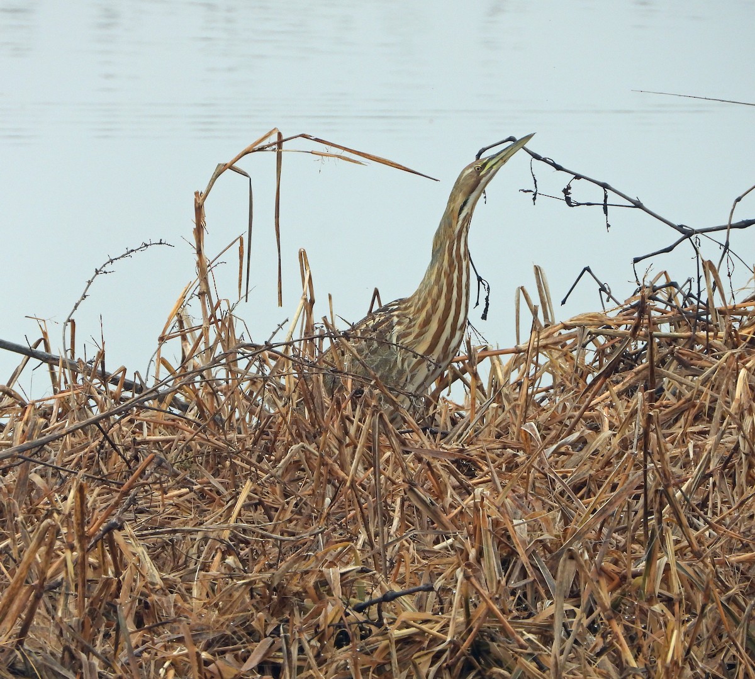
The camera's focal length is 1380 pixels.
(1) depth from camera for the bird at (427, 309)
a. 3.25 m b. 6.40 m c. 0.84 m d. 1.65 m
Solution: d. 1.65 m
